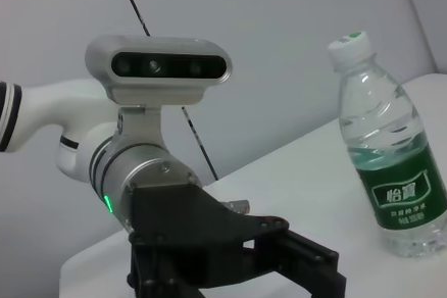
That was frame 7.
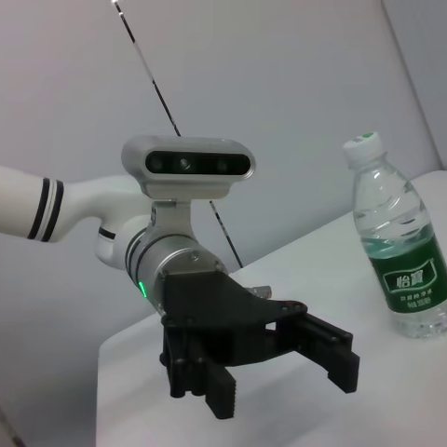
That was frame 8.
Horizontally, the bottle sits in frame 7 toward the right.
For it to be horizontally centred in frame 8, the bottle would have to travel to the left.
